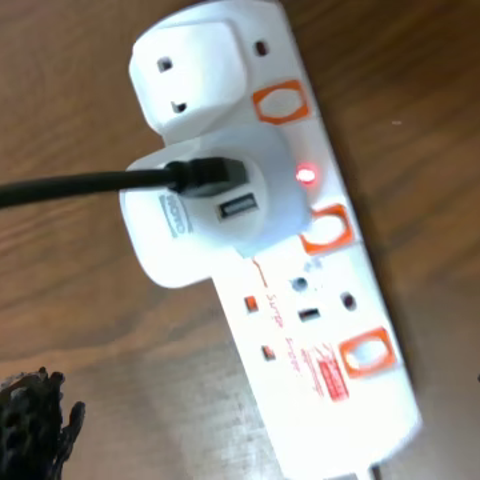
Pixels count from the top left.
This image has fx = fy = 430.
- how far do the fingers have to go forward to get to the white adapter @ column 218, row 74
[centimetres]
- About 11.2 cm.
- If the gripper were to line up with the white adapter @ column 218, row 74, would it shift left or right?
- My answer: left.
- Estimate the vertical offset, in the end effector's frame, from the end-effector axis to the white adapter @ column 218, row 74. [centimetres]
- Shift 5.9 cm up.
